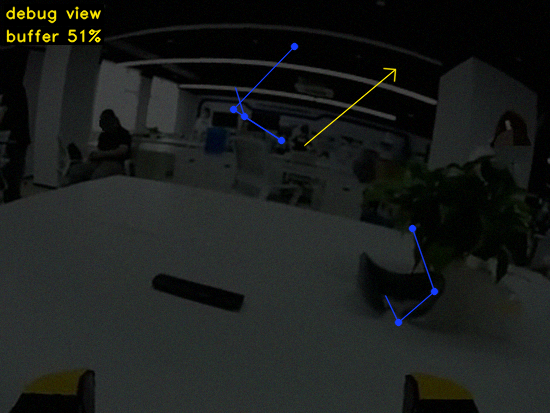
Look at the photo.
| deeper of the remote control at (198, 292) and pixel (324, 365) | the remote control at (198, 292) |
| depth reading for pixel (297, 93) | 5.5 m |
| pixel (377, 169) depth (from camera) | 3.1 m |
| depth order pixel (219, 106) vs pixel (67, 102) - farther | pixel (219, 106) |
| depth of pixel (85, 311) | 0.3 m |
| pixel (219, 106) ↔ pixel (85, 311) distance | 5.8 m |
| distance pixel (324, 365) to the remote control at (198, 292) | 0.2 m |
